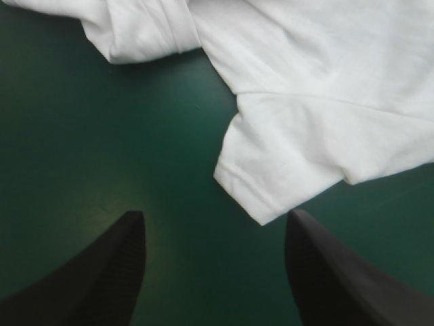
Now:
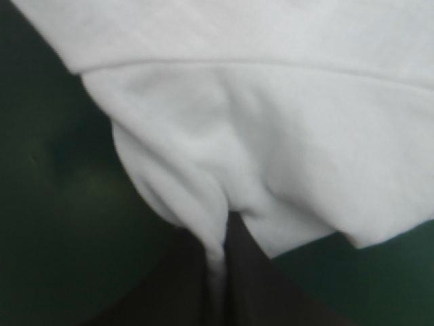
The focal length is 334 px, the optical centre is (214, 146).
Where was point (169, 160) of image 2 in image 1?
[260, 143]
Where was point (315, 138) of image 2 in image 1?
[321, 138]
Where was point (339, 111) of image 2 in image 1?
[331, 128]
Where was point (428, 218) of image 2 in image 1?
[375, 178]
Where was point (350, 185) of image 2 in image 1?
[337, 159]
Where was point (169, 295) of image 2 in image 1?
on the gripper
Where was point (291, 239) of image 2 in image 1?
[312, 186]
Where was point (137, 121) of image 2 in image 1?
[249, 127]
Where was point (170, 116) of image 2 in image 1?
[261, 127]
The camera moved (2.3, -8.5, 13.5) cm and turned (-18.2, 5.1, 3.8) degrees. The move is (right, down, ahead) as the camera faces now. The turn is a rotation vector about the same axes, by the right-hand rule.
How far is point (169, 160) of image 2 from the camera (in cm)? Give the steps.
In image 1: (260, 143)
Lens distortion: small
Corrected for the turn = (260, 143) rotated by (18.2, -5.1, -3.8) degrees = (228, 31)
Disparity in y = 31 − 160 = -129 px
Pixels from centre = 31 − 146 = -115 px
Depth = (focal length × move down − pixels from centre × move ahead) / disparity = (334 × (-8.5) − (-115) × 13.5) / (-129) = (-2839 − (-1552.5)) / (-129) = -1286.5 / (-129) = 10.0 cm
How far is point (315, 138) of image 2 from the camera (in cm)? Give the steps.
In image 1: (321, 138)
Lens distortion: small
Corrected for the turn = (321, 138) rotated by (18.2, -5.1, -3.8) degrees = (290, 22)
Disparity in y = 22 − 138 = -116 px
Pixels from centre = 22 − 146 = -124 px
Depth = (focal length × move down − pixels from centre × move ahead) / disparity = (334 × (-8.5) − (-124) × 13.5) / (-116) = (-2839 − (-1674)) / (-116) = -1165 / (-116) = 10.0 cm
